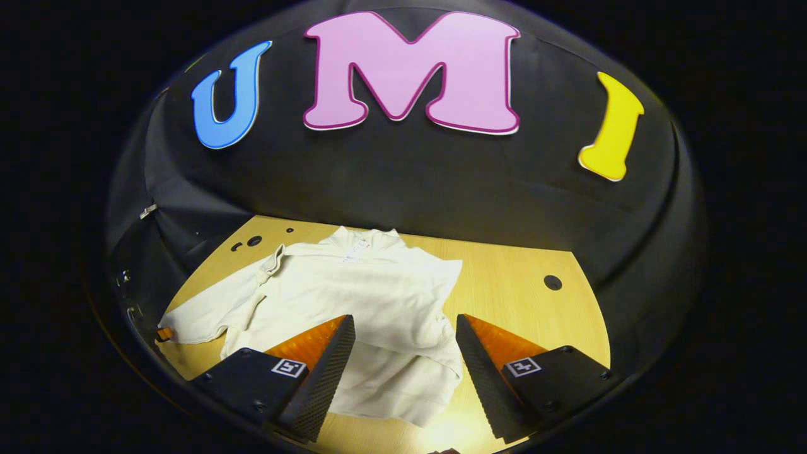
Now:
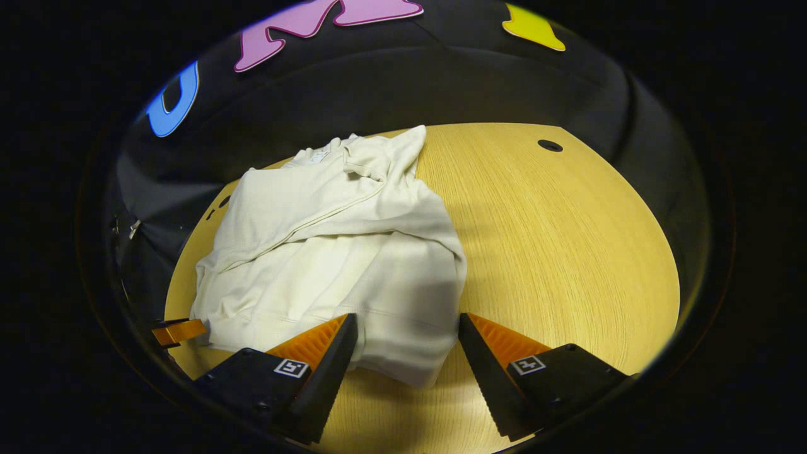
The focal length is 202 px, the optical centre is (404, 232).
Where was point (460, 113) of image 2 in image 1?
[490, 235]
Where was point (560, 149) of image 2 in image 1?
[559, 285]
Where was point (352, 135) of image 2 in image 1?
[392, 231]
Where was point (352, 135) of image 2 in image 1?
[392, 232]
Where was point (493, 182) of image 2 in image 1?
[493, 320]
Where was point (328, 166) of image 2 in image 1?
[368, 264]
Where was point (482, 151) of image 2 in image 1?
[495, 284]
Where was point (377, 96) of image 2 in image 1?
[429, 208]
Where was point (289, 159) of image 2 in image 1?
[328, 228]
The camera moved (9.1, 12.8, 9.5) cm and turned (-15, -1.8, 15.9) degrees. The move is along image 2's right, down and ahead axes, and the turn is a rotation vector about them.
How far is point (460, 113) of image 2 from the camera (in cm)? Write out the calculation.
In image 1: (490, 235)
Lens distortion: too large to triangulate
Depth by eye ≈ 37.7 cm
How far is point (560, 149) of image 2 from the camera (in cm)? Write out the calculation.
In image 1: (559, 285)
Lens distortion: too large to triangulate
Depth by eye ≈ 30.0 cm
